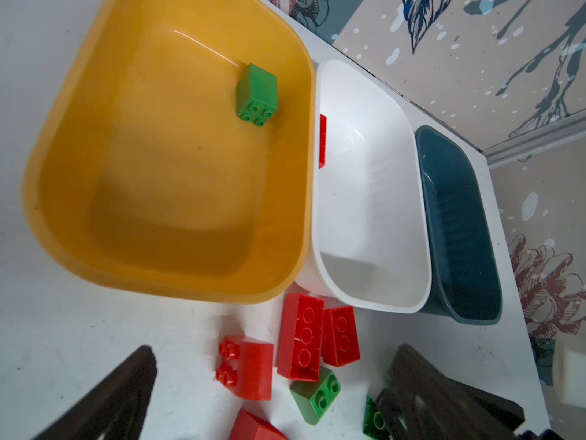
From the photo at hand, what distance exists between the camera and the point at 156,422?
163 mm

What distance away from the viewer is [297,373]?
0.210 metres

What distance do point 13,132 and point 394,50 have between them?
52.6cm

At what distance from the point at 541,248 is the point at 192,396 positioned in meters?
0.784

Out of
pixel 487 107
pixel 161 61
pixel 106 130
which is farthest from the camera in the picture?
pixel 487 107

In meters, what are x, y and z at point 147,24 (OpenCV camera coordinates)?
(-0.130, -0.162, 0.205)

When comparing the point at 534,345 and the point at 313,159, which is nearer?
the point at 313,159

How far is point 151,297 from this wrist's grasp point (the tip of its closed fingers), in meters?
0.126

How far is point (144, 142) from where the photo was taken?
0.633 ft

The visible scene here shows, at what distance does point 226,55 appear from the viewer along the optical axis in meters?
0.252

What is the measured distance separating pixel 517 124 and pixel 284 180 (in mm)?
703

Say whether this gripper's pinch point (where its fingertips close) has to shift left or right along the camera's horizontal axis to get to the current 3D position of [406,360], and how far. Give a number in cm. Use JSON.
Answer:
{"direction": "right", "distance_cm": 4.8}

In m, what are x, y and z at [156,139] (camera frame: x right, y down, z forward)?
(-0.116, -0.064, 0.199)

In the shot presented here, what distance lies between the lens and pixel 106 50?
145mm

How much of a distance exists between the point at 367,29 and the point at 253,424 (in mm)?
515

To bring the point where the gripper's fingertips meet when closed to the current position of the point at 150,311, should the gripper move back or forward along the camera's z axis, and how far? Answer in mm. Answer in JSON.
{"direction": "forward", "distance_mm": 79}

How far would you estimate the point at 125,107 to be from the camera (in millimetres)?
189

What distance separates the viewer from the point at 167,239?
188 mm

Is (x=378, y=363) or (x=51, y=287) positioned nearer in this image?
(x=51, y=287)

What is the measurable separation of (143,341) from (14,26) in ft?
0.764

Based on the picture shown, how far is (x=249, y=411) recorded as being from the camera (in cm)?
20.0

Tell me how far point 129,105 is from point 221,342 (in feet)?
0.645

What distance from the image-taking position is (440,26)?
0.421 meters

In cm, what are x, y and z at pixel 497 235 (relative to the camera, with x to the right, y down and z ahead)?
(46.0, 3.2, 59.9)

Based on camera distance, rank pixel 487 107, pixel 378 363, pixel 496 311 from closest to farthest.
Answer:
pixel 378 363
pixel 496 311
pixel 487 107

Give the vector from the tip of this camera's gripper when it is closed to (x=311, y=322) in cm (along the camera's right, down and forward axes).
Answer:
(2.4, 3.8, 13.4)

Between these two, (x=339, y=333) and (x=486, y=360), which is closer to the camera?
(x=339, y=333)
